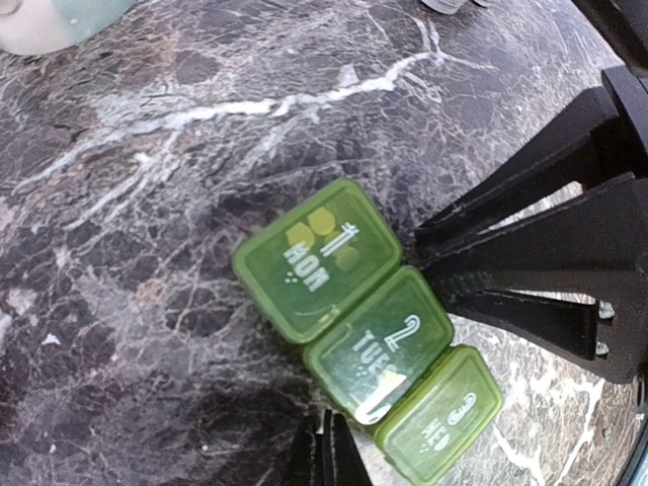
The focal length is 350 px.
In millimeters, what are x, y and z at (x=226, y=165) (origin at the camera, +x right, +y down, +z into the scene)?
(-28, -25, 106)

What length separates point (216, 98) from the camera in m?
0.109

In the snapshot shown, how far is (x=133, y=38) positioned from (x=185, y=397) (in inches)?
4.95

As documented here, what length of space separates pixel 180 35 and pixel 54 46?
1.96 inches

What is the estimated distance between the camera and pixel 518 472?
12.4 centimetres

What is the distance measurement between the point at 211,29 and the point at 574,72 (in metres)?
0.279

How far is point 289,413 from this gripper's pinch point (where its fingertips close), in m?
0.012

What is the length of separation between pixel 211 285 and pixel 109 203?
41 millimetres

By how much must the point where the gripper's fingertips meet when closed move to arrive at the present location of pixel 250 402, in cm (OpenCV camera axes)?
(-2.2, -0.7, 0.4)

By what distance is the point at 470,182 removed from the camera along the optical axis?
0.138m

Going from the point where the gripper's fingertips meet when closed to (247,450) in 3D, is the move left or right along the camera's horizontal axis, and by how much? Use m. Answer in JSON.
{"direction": "left", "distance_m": 0.023}

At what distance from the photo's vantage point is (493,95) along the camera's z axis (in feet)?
0.514

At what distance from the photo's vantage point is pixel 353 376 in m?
0.082

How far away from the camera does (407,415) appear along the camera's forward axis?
82mm

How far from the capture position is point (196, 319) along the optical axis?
0.096 m

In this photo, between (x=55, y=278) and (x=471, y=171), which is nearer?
(x=55, y=278)

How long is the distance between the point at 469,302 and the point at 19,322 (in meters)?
0.142

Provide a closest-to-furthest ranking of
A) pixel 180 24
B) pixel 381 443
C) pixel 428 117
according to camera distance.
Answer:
pixel 381 443
pixel 180 24
pixel 428 117

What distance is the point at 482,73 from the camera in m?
0.157

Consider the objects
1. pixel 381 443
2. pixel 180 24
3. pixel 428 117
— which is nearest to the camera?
pixel 381 443

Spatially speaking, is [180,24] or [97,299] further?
[180,24]

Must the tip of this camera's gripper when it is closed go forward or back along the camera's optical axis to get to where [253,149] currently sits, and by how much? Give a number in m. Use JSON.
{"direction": "forward", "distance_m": 0.017}

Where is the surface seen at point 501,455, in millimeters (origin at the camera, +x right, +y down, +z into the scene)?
(85, 95, 122)

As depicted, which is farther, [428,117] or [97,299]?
[428,117]

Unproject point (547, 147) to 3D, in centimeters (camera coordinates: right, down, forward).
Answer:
(5.9, -2.4, 7.2)

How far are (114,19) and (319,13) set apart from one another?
0.086 metres

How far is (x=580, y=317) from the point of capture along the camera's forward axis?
0.268ft
